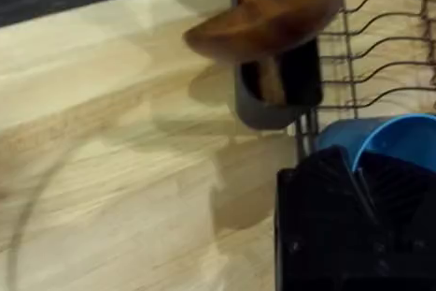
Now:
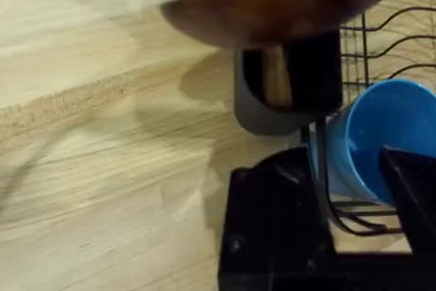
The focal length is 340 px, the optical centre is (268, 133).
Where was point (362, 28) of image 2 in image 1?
[345, 32]
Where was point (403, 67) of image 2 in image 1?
[383, 65]
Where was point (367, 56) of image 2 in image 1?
[351, 57]
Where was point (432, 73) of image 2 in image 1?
[412, 69]
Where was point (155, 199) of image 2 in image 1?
[172, 189]
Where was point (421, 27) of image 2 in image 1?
[398, 29]
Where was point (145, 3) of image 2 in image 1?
[153, 21]
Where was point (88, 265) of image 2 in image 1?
[118, 246]
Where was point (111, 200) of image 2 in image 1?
[135, 191]
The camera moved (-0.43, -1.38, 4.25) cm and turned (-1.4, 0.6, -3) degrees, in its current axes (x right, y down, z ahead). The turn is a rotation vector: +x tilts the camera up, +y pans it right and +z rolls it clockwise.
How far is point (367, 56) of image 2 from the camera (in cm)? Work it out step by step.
In image 1: (351, 57)
Lens distortion: small
With the camera's turn undone = (351, 57) rotated by (1.4, -0.6, 3) degrees = (352, 53)
Disparity in x = 352 - 367 = -15 px
Pixels from centre = 352 - 268 = 84 px
Depth = (focal length * move right - pixels from centre * move ahead) / disparity = (340 * (-0.43) - 84 * 4.25) / (-15) = (-146.2 - 357) / (-15) = -503.2 / (-15) = 33.5 cm
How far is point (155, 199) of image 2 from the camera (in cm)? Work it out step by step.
In image 1: (172, 189)
Lens distortion: small
With the camera's turn undone = (172, 189) rotated by (1.4, -0.6, 3) degrees = (166, 175)
Disparity in y = 175 - 199 = -24 px
Pixels from centre = 175 - 133 = 42 px
Depth = (focal length * move down - pixels from centre * move ahead) / disparity = (340 * (-1.38) - 42 * 4.25) / (-24) = (-469.2 - 178.5) / (-24) = -647.7 / (-24) = 27.0 cm
